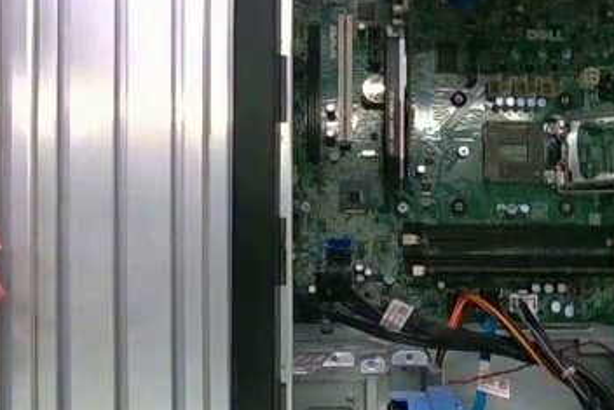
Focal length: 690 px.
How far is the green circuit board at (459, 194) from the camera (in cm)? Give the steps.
Actual size ~ 20.1 cm
Endpoints: (452, 295), (473, 11)
Size in pixels = sqrt((473 - 452)**2 + (295 - 11)**2) = 285 px
Depth = focal length * actual size / size in pixels = 690 * 20.1 / 285 = 48.7 cm
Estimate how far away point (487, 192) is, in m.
0.484
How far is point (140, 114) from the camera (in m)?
0.491
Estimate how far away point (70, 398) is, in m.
0.485
